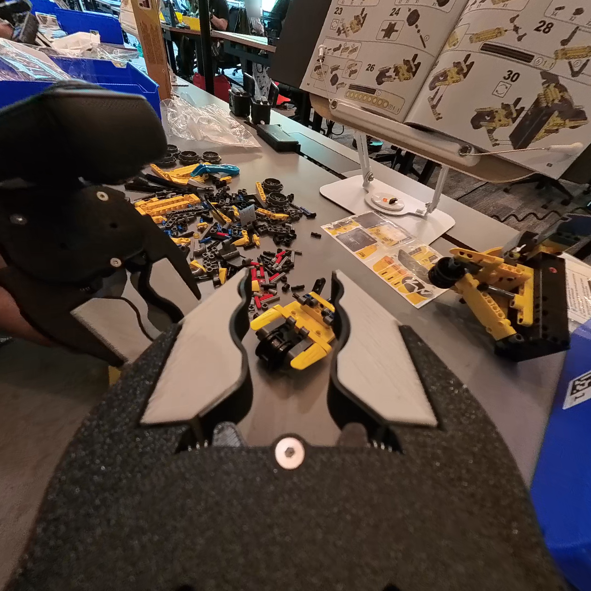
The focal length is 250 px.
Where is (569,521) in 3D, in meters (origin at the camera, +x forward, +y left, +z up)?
(0.138, -0.153, -0.126)

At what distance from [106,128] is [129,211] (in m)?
0.09

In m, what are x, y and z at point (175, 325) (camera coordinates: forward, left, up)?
(0.091, 0.044, -0.011)

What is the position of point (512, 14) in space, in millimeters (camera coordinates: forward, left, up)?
(233, -205, 265)

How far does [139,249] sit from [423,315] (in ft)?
0.95

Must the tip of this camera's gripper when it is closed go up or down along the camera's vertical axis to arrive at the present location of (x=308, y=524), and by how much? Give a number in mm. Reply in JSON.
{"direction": "down", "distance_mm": 54}

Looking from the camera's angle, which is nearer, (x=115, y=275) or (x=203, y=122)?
(x=115, y=275)

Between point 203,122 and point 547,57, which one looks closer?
point 547,57

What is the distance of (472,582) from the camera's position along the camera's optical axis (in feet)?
0.12

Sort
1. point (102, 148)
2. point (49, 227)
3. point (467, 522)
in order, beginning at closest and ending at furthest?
point (467, 522) < point (102, 148) < point (49, 227)

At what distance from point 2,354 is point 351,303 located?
0.919 ft

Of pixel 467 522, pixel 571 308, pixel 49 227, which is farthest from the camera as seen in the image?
pixel 571 308

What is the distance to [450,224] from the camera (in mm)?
447

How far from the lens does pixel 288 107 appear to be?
3624mm

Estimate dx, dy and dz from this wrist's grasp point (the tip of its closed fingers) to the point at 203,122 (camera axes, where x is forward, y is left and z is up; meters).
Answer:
(0.365, 0.192, 0.346)

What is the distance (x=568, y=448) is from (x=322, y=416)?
0.18 metres

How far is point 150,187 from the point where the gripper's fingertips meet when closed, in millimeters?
359

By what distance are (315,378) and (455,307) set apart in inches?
8.32

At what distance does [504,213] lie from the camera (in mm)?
2331

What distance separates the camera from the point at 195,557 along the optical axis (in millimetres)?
39

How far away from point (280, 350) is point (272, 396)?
4.0 centimetres

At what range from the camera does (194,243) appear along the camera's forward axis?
0.33 meters

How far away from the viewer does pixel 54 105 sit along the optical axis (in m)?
0.08

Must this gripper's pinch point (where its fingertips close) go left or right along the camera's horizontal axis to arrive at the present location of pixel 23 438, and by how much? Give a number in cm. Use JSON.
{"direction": "left", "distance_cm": 18.2}

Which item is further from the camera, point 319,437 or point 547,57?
point 547,57

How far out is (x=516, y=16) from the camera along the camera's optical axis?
23.3cm

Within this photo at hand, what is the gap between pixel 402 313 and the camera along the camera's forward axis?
0.29 meters
